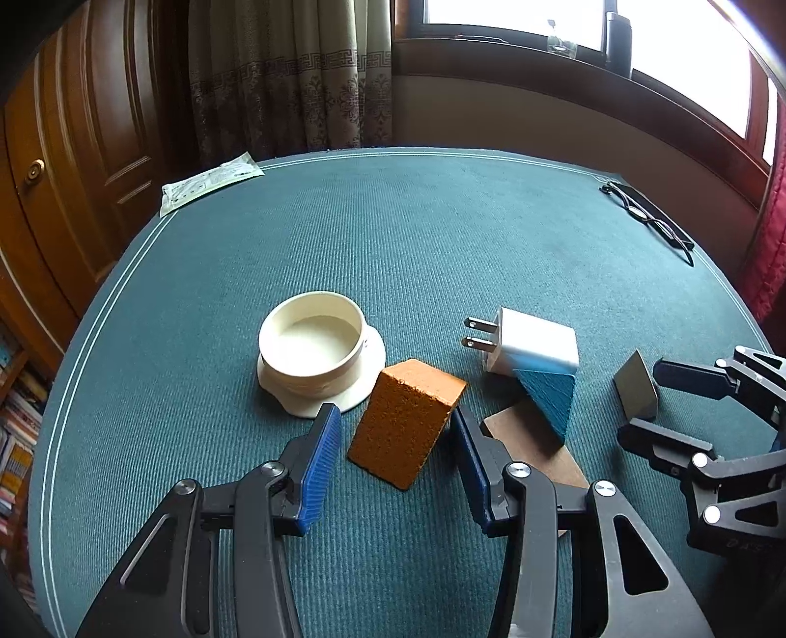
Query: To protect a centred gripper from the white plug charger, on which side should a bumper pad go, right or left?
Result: right
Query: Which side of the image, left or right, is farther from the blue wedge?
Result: left
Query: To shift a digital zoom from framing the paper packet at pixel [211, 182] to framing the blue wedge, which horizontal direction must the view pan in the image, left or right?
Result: right
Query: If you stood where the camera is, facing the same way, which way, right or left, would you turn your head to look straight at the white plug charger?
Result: right
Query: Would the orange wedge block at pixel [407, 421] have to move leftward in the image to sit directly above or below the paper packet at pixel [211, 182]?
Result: yes
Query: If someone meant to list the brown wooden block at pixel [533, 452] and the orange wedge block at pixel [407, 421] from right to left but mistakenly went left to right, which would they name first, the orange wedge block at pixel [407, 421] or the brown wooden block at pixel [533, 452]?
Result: the orange wedge block
